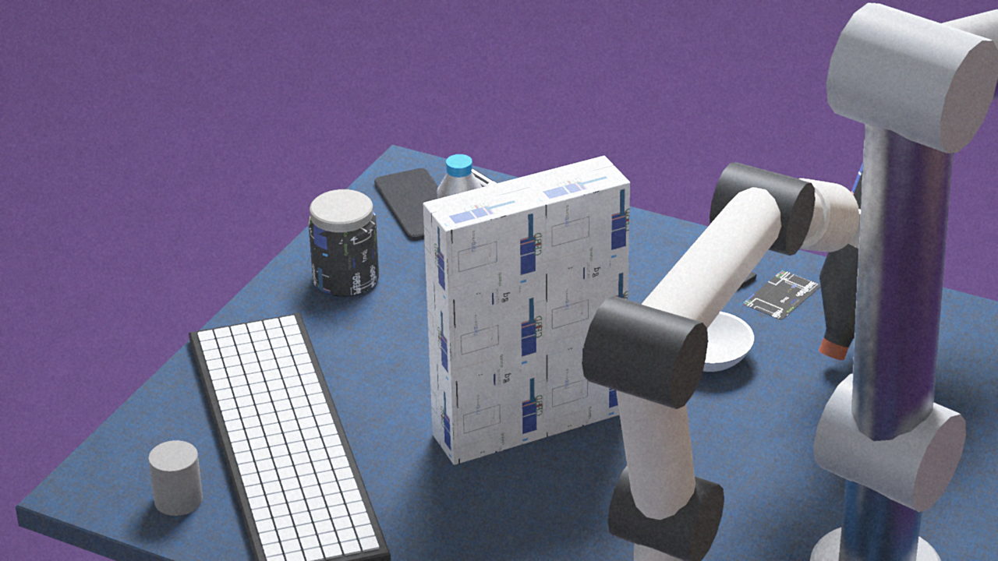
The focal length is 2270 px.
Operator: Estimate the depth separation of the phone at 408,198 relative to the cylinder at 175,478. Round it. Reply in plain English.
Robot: Depth difference is 0.5 m.
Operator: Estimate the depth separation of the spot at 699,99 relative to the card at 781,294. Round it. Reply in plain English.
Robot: Depth difference is 2.0 m.
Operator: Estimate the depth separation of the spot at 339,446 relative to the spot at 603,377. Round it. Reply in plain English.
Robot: Depth difference is 0.5 m.
